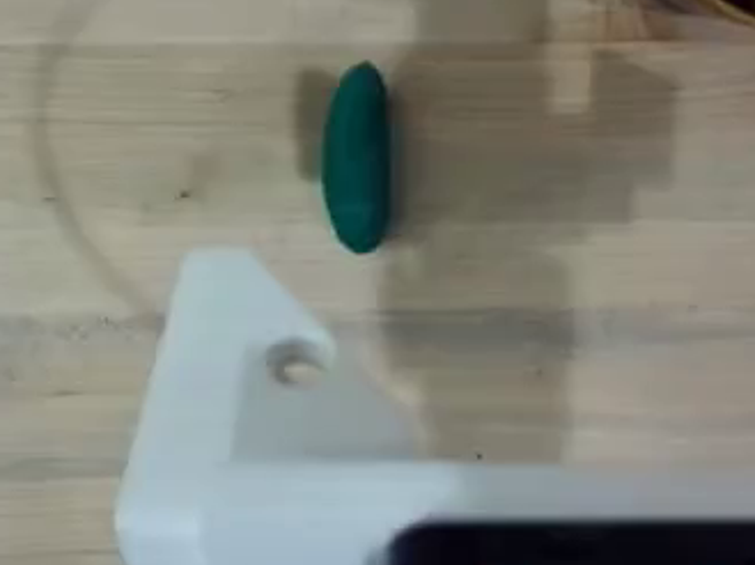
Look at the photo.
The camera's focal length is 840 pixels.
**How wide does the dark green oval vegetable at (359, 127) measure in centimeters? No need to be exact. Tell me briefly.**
3 cm, roughly.

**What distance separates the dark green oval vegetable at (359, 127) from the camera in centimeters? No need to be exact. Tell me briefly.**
Estimated at 39 cm.

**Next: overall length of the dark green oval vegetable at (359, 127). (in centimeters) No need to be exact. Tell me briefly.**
9 cm or so.

